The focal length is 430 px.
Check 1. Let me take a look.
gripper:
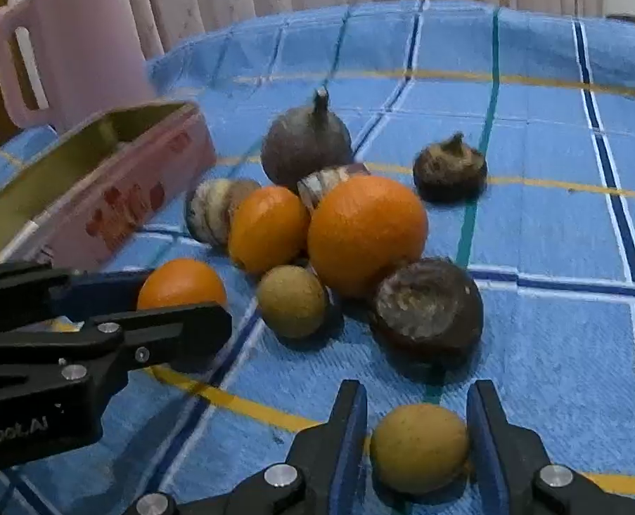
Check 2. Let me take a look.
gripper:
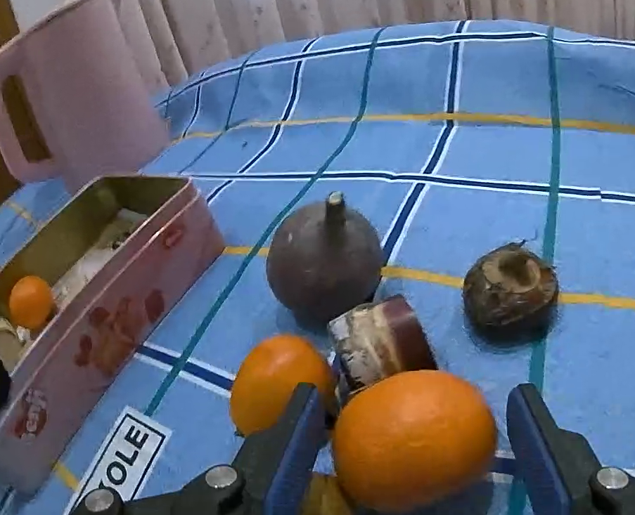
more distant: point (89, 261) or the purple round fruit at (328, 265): point (89, 261)
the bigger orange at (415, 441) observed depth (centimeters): 9.3
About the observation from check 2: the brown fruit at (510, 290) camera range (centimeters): 14.5
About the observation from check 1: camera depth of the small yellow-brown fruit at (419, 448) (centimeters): 9.6
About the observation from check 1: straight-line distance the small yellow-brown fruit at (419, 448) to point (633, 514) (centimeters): 5.4
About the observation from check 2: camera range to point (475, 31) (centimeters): 29.8
